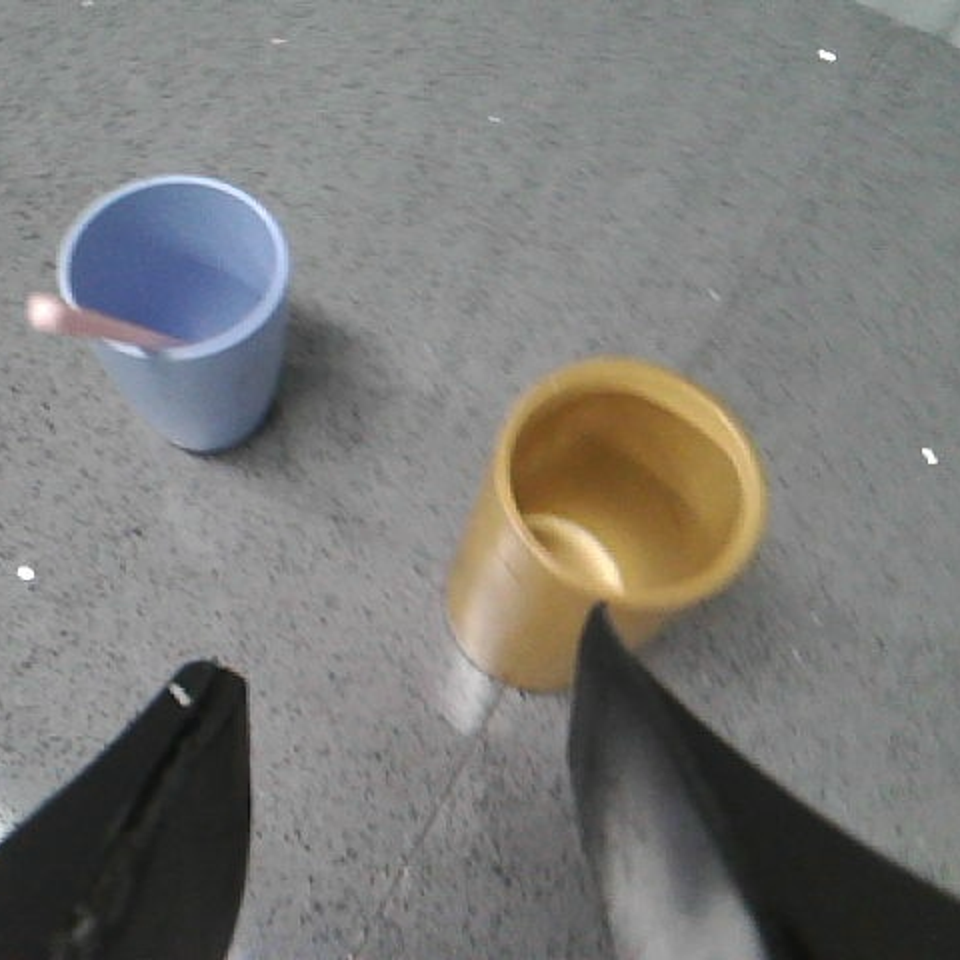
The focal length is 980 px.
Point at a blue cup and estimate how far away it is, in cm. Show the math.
Location: (177, 255)
Opposite edges: (127, 185), (261, 419)
Size in pixels = sqrt((261 - 127)^2 + (419 - 185)^2) = 270 px
Real size ≈ 10.8 cm
Distance = focal length * real size / size in pixels = 980 * 10.8 / 270 = 39.2 cm
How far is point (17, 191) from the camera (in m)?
0.487
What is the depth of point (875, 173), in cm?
52.7
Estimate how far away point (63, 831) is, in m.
0.078
